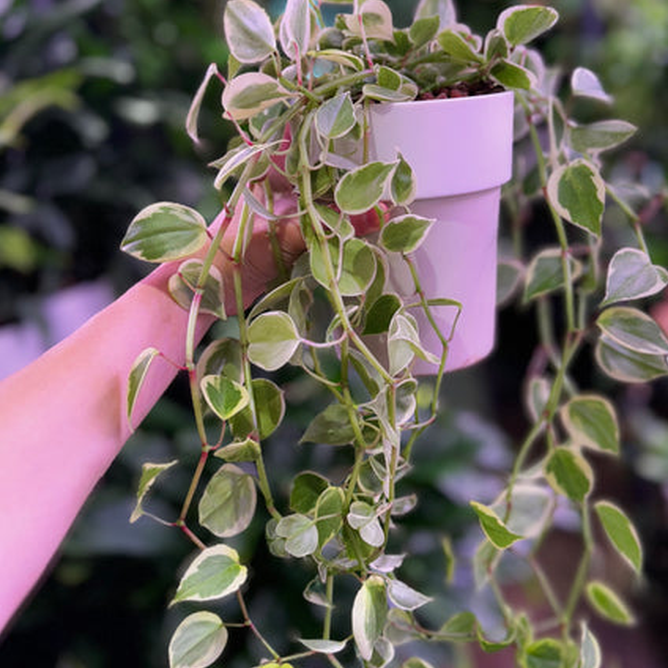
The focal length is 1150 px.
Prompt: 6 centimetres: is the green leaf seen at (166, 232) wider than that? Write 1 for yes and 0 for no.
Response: 0

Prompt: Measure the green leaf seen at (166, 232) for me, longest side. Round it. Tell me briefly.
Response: 4 centimetres or so.

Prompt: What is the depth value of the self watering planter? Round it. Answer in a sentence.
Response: I'd say 60 centimetres.

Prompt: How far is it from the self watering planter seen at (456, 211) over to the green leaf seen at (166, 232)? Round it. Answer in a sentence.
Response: I'd say 15 centimetres.

